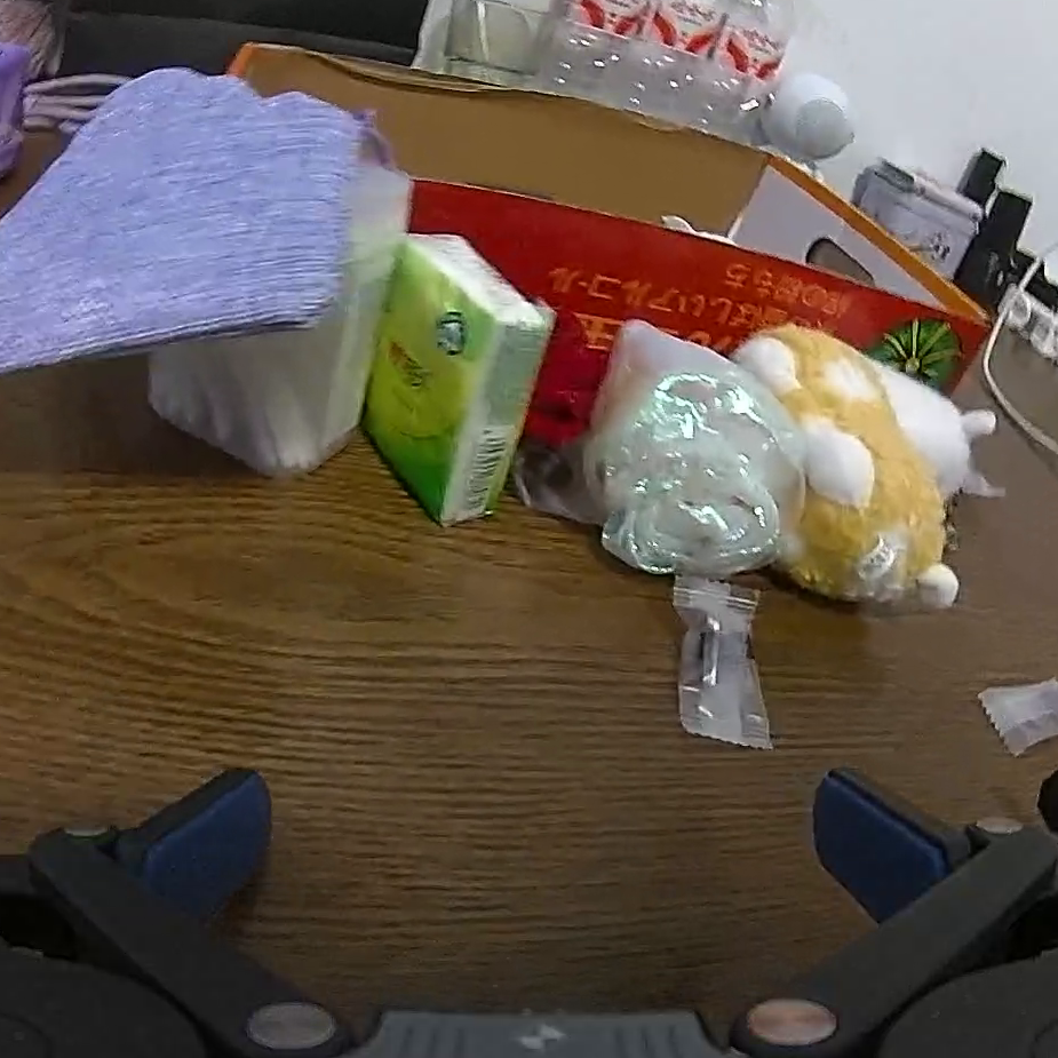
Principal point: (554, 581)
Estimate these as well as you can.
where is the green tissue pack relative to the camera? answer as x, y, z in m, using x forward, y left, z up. 0.205, 0.022, 0.046
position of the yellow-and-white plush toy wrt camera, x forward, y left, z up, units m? 0.223, -0.086, 0.028
